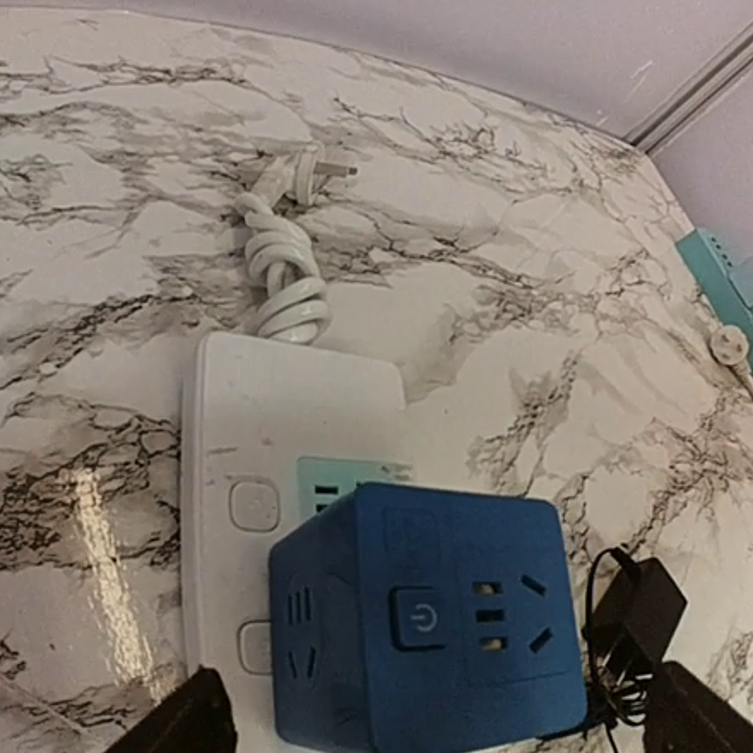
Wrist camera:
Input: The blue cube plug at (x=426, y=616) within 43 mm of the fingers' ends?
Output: Yes
